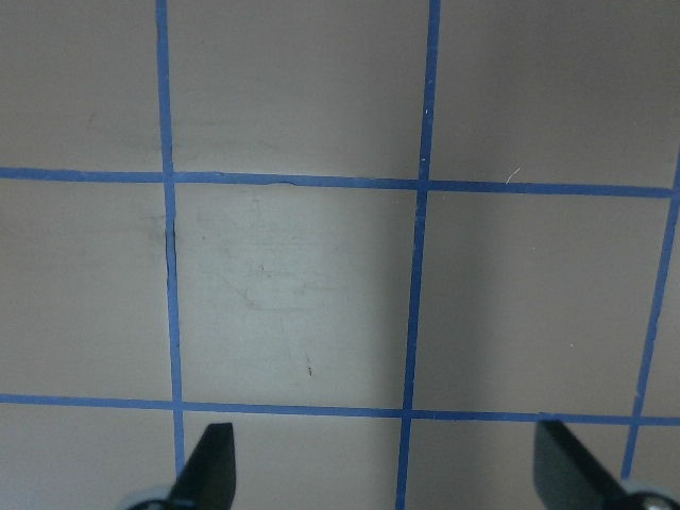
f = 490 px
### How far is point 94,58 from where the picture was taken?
~443 millimetres

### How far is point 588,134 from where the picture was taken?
~453 millimetres

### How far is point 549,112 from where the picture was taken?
~450 millimetres

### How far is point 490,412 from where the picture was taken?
~516 millimetres

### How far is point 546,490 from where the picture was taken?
~136 millimetres

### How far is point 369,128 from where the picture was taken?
~454 millimetres

